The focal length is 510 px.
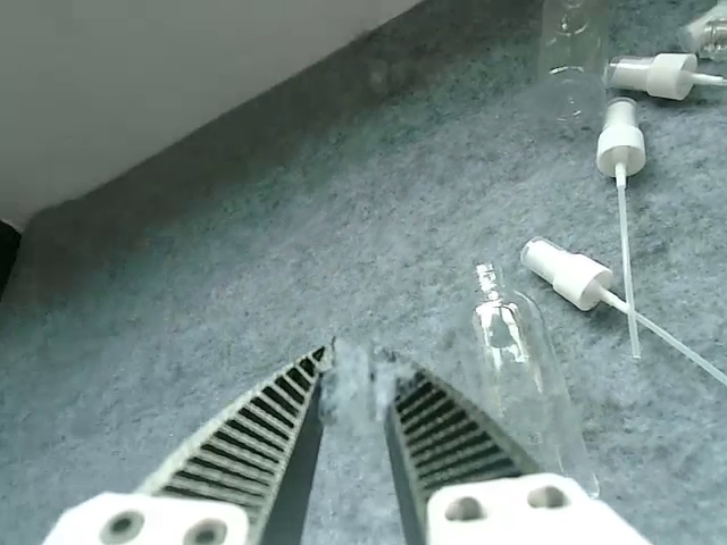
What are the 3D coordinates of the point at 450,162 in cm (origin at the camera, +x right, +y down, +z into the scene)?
(5.4, -6.9, 31.8)

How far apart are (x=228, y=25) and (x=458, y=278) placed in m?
0.32

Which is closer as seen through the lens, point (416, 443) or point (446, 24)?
point (416, 443)

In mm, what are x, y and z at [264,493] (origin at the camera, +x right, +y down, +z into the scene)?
(-16, 36, 85)

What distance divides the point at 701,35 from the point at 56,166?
55.8 cm

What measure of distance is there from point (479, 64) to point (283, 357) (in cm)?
23.1

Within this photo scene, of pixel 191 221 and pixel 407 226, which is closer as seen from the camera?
pixel 407 226

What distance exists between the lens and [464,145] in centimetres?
31.9

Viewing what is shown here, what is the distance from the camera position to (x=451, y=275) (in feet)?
0.93

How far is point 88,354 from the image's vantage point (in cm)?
41.2

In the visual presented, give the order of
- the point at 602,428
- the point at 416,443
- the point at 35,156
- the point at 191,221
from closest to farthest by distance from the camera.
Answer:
the point at 416,443, the point at 602,428, the point at 191,221, the point at 35,156

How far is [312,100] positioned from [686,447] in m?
0.34

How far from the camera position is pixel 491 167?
0.30m

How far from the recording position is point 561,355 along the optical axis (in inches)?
9.29

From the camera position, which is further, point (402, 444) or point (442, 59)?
point (442, 59)

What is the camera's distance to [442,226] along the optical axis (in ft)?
0.98

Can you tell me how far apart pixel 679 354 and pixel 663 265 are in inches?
1.66

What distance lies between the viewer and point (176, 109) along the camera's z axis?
501mm

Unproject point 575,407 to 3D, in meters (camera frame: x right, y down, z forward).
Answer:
(0.092, 0.058, 0.224)

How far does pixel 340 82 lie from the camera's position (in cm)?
40.8

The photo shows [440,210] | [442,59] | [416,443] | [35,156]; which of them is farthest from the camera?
[35,156]

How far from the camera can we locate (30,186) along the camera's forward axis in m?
0.54

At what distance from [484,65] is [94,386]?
364 millimetres
